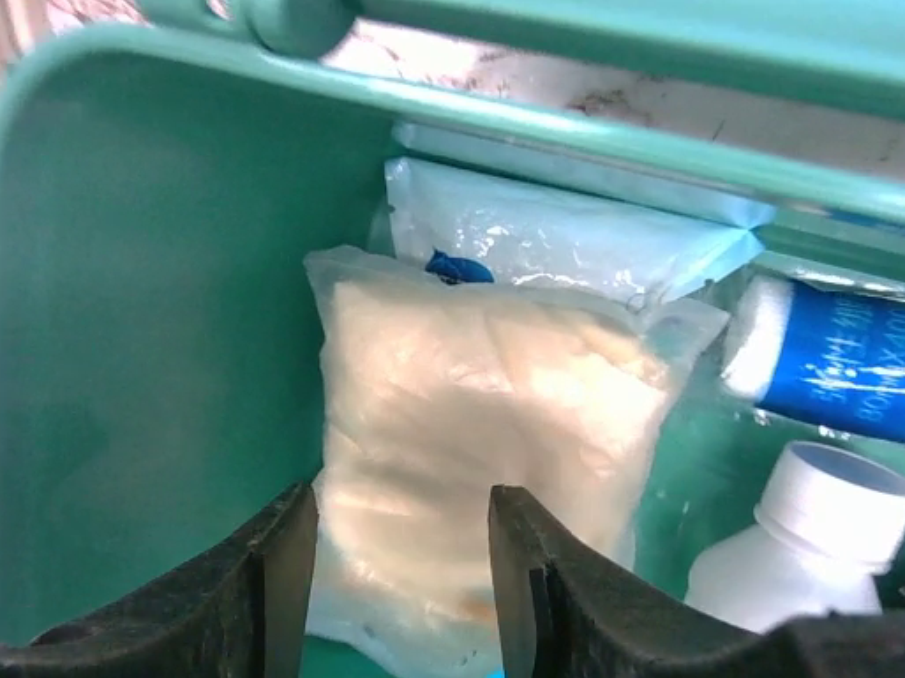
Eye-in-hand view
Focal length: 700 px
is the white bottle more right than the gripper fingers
yes
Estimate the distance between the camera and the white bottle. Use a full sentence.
The depth of the white bottle is 5.8in.
